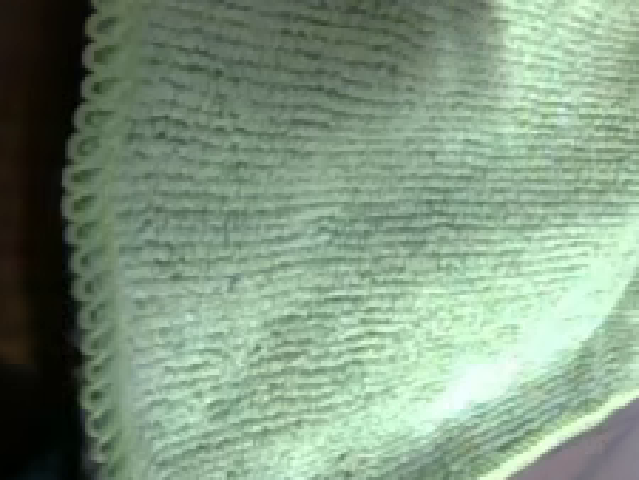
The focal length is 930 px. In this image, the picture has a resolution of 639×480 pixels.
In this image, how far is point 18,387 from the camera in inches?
3.80

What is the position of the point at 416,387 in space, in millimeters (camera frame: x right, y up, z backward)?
(15, -22, -141)

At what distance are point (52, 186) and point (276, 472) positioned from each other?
51mm

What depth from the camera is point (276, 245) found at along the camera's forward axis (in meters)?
0.111

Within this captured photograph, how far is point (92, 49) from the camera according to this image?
0.283 ft

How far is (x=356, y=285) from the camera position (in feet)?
0.406

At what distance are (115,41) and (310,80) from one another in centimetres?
2.7

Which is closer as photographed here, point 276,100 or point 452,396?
point 276,100

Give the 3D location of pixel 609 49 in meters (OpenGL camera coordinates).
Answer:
(0.051, 0.033, -0.156)

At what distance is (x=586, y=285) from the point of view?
0.557 ft

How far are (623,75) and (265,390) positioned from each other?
88 millimetres

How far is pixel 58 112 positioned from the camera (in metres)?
0.089

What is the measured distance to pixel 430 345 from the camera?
0.138 metres

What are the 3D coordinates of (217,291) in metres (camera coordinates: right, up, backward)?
(-0.011, -0.005, -0.106)

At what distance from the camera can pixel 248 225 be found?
10.7cm

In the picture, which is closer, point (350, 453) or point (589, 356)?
point (350, 453)

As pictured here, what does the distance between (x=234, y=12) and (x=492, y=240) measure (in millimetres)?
63

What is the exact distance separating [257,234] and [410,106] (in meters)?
0.029

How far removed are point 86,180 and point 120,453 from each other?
0.028 meters

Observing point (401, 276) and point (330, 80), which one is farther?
point (401, 276)

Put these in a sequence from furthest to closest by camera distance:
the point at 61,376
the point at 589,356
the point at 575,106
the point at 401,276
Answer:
1. the point at 589,356
2. the point at 575,106
3. the point at 401,276
4. the point at 61,376

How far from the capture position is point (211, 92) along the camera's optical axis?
0.317 ft

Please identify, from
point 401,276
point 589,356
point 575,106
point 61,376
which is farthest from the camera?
point 589,356
